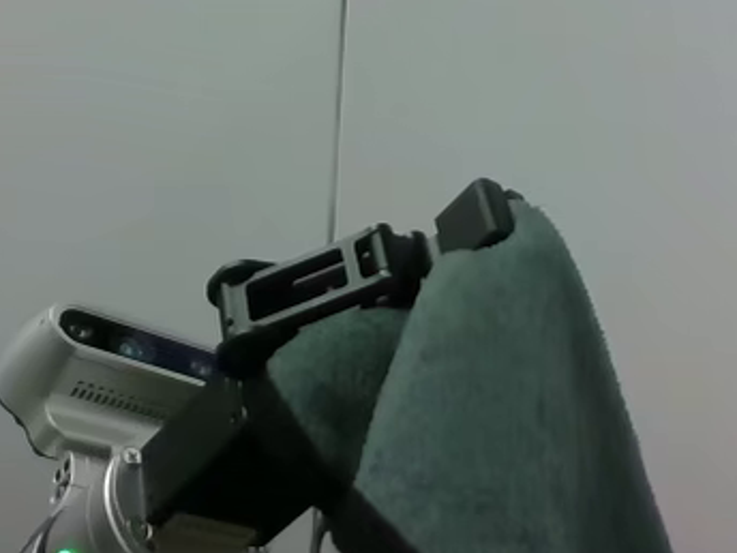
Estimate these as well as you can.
From where the picture was taken, the spot at pixel (502,50) is about 78 cm away.
The z-distance from the camera to the spot at pixel (91,151) is 73 cm.
From the viewpoint of this photo, the spot at pixel (307,551) is 74 cm away.
From the viewpoint of this photo, the spot at pixel (333,28) is 76 cm away.
The distance between the lens and the spot at pixel (485,82) is 78 cm.
The picture puts the spot at pixel (487,76) at a depth of 78 cm.
